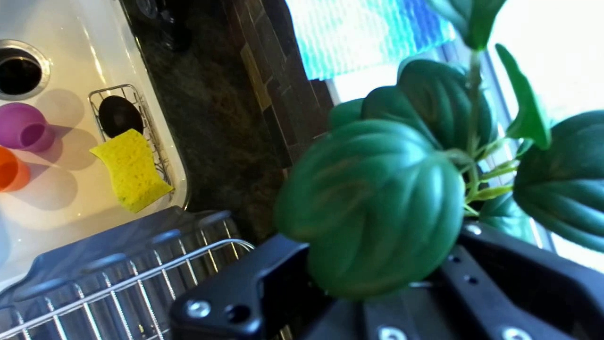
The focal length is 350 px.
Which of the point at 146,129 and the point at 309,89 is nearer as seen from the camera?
the point at 309,89

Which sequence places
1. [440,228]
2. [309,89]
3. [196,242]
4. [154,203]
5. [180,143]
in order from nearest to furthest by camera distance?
[440,228], [309,89], [196,242], [180,143], [154,203]

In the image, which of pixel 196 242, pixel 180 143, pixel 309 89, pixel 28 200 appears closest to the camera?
pixel 309 89

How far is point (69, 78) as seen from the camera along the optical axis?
0.662 meters

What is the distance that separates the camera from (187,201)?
1.678ft

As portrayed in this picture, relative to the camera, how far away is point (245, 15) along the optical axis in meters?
0.486

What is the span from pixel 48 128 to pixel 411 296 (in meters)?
0.678

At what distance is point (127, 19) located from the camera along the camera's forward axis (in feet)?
1.662

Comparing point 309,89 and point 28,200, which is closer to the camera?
point 309,89

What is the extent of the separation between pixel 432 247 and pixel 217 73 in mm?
517

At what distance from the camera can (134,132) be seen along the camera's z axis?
0.543 m

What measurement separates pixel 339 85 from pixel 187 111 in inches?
11.84

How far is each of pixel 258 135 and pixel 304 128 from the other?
13.6cm

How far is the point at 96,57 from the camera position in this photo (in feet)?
2.218

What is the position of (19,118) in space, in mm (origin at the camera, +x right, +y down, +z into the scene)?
(-455, -85, 554)

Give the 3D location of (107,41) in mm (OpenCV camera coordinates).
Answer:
(-377, -248, 662)

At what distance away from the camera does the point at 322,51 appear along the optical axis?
0.292 meters

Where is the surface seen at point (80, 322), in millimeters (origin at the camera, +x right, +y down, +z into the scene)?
(-263, 178, 408)

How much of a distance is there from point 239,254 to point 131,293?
0.140 meters

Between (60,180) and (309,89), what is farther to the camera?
(60,180)

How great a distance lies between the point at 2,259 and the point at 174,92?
42.6cm

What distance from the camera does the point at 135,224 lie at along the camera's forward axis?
1.514 ft

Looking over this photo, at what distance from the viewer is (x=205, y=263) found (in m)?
0.468
